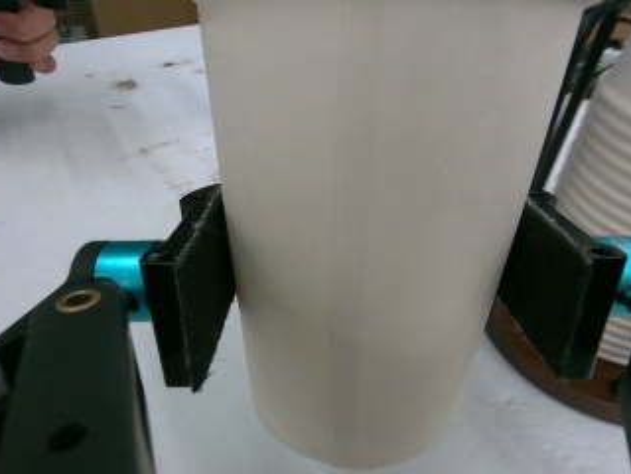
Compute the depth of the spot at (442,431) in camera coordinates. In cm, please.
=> ~11.6cm
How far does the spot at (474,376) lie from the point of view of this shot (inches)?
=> ~6.9in
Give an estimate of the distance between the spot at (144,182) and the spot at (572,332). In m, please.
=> ~0.271m
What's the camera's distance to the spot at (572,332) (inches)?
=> ~3.1in
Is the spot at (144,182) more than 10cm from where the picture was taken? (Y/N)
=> Y
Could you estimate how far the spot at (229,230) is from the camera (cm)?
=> ~9.5cm
